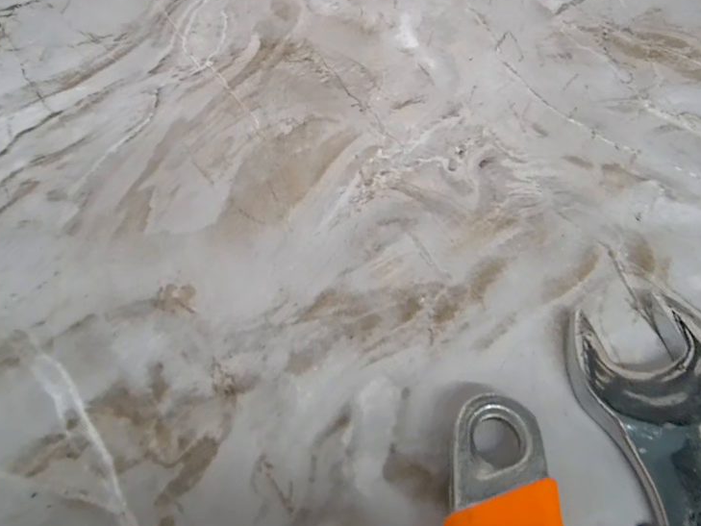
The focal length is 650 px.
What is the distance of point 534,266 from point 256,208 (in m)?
0.091

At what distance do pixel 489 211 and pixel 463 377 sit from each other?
5.8cm

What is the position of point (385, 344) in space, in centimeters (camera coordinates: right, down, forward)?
(0.9, 2.1, 19.1)

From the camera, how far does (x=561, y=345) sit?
0.632 ft

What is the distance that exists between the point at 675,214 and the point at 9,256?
0.217 metres

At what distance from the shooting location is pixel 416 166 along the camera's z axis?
0.228 meters

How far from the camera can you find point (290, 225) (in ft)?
0.695

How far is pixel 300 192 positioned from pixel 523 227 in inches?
2.93

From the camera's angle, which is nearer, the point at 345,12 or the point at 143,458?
the point at 143,458

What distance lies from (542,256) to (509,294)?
19 mm

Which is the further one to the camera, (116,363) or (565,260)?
(565,260)

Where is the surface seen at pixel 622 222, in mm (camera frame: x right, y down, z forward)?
(89, -13, 217)

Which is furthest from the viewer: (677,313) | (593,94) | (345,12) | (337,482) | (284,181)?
(345,12)

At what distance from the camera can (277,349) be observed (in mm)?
188

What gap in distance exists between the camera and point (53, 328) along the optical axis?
189mm

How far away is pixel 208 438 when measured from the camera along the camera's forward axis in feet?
0.571

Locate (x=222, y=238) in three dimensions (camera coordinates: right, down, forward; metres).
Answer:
(-0.042, -0.008, 0.208)

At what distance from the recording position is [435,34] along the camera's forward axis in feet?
0.880

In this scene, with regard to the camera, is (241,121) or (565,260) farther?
(241,121)

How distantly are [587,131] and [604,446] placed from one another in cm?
11.1

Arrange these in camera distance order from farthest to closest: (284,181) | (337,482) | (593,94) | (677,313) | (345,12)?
(345,12) > (593,94) > (284,181) > (677,313) > (337,482)

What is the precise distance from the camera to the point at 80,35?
262 mm

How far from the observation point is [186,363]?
185 millimetres
